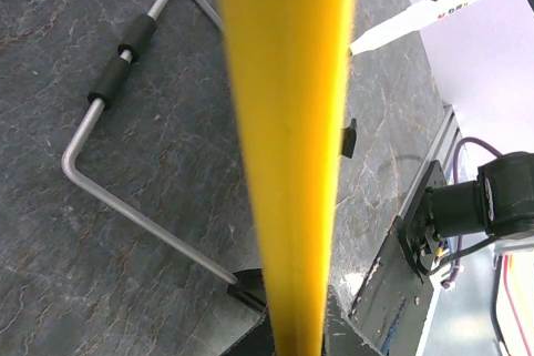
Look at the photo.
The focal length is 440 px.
Query: How far would my fingertips travel in a straight line to get to the yellow strip at [287, 21]? Give it in centimeters. Digits only.
Result: 12.1
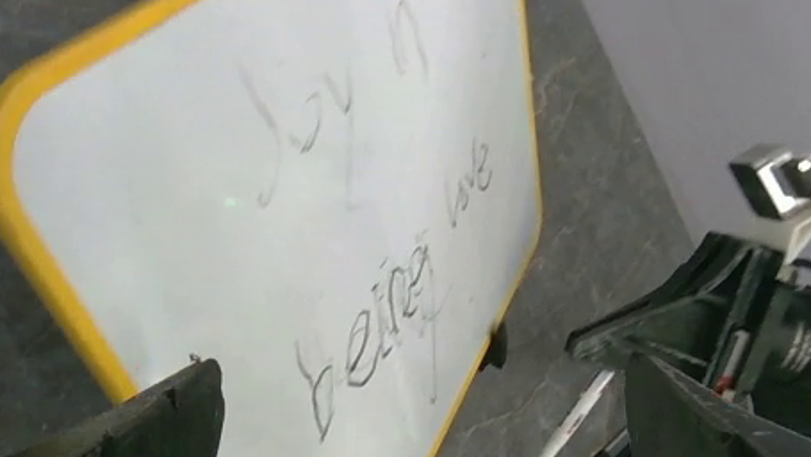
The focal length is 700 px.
Query: How far would my fingertips travel in a straight line to get to the board at [271, 175]? Give it in centimeters. Digits only.
Result: 9.9
